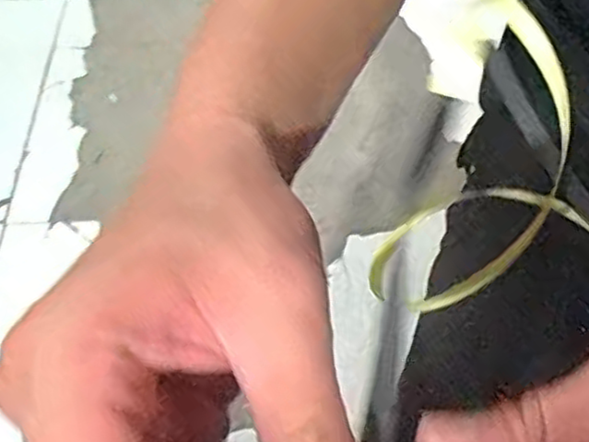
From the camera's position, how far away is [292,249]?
18.5 cm

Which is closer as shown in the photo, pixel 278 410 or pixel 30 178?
pixel 278 410

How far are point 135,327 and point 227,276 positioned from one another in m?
0.03

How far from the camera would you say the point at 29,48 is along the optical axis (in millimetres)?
1081

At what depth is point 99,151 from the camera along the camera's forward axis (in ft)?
3.09

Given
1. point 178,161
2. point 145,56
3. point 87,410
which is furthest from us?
point 145,56

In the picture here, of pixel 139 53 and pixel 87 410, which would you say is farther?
pixel 139 53

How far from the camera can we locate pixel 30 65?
3.513ft

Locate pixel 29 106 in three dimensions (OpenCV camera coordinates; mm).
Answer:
(-372, -166, 1035)

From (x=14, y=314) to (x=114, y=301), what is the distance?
0.76 m

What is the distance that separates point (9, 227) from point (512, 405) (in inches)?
33.54

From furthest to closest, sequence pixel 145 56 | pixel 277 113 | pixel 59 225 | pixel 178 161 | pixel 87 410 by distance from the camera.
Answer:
pixel 145 56 → pixel 59 225 → pixel 277 113 → pixel 178 161 → pixel 87 410

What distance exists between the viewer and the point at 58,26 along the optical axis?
1.08 m

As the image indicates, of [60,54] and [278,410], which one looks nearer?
[278,410]

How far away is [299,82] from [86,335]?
13.7cm

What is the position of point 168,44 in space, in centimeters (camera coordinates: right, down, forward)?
(-18.7, -26.7, 106.3)

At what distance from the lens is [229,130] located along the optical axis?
0.725 feet

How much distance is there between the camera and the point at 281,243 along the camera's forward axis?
7.28 inches

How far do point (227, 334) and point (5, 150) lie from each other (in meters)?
0.88

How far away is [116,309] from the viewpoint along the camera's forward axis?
0.17m

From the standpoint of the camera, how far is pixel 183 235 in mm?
181

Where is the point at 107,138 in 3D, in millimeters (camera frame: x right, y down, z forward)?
(-244, -112, 956)

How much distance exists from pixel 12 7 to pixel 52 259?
465 millimetres
